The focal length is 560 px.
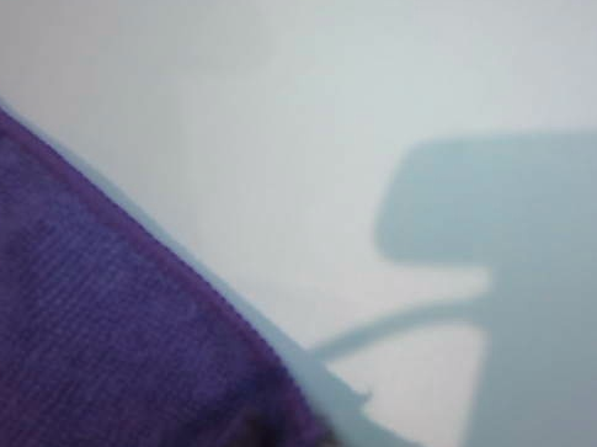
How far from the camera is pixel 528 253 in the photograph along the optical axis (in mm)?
103

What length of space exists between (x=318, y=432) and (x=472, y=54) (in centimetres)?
8.0

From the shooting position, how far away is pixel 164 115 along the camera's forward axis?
133mm

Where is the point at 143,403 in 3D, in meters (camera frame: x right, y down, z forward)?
(-0.029, 0.034, 0.110)

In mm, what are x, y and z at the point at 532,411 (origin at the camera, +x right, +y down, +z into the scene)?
(42, 34, 99)

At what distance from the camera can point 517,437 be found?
0.325 ft

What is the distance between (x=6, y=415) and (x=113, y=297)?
2.9 centimetres

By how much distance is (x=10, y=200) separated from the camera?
13.1 cm

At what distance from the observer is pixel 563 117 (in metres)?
0.104

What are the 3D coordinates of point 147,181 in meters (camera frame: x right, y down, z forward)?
(-0.035, -0.010, 0.131)

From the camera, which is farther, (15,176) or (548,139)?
(15,176)

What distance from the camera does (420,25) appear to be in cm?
11.6

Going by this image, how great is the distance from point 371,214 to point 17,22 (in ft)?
0.356

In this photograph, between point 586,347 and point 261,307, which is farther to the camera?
point 261,307

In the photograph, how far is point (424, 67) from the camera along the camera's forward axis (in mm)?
115

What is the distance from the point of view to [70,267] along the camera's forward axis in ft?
0.394

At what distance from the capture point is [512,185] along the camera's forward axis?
106 millimetres

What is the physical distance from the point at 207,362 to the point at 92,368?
2.2 cm

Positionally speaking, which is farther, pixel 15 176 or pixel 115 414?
pixel 15 176
